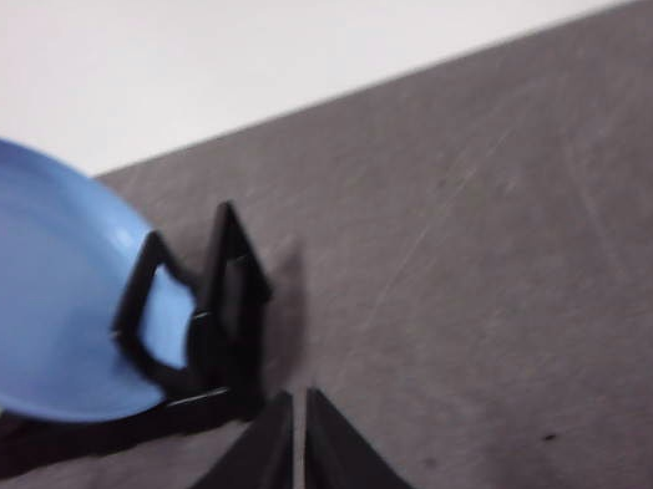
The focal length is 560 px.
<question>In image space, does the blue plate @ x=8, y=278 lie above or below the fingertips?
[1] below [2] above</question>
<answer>2</answer>
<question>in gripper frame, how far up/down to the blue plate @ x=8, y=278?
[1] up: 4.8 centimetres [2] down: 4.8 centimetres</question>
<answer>2</answer>
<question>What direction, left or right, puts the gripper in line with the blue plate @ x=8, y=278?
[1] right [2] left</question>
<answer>2</answer>
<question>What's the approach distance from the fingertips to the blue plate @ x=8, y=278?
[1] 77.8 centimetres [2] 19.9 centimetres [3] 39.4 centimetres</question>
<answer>2</answer>
